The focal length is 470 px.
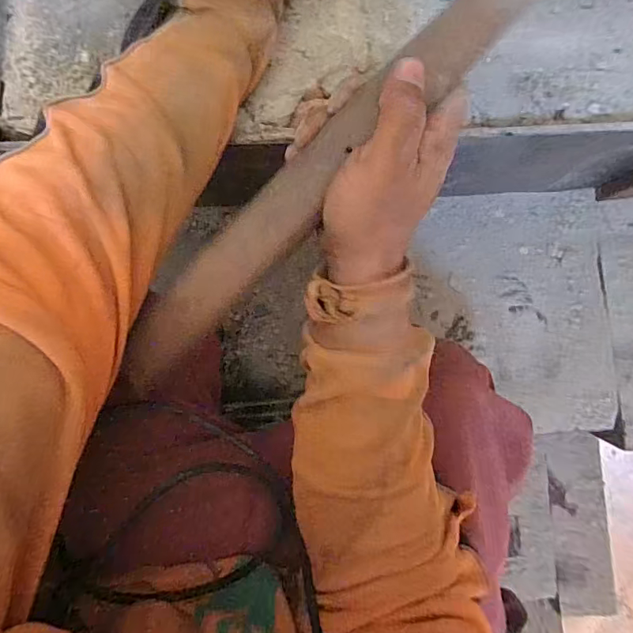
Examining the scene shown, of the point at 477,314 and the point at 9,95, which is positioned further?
the point at 477,314

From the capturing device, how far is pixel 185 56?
10.85 inches

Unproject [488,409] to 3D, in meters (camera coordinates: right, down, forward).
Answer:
(0.141, 0.073, 0.400)

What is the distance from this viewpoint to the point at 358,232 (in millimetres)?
241

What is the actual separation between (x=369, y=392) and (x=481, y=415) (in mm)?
167

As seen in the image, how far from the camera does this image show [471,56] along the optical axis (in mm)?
234

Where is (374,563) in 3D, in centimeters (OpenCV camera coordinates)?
(3.3, 14.0, 29.2)

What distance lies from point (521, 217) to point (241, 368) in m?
0.361

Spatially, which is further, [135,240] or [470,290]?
[470,290]

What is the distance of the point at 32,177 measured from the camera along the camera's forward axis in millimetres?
228

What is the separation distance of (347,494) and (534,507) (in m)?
0.540

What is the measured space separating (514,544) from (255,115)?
2.283 ft

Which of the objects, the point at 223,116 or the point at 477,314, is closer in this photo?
the point at 223,116

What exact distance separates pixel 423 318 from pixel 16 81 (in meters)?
0.439

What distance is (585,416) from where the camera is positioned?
52.9 cm

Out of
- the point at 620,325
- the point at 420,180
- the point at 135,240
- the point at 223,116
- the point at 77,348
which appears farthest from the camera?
the point at 620,325

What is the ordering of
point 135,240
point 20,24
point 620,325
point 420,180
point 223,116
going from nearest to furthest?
point 420,180
point 135,240
point 223,116
point 20,24
point 620,325

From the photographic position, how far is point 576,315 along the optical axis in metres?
0.530

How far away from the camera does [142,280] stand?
260mm

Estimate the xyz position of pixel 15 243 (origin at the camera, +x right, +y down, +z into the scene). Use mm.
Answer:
(-139, -35, 211)

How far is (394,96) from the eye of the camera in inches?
8.66

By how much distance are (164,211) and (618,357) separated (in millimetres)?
497

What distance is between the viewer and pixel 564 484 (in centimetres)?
70.2
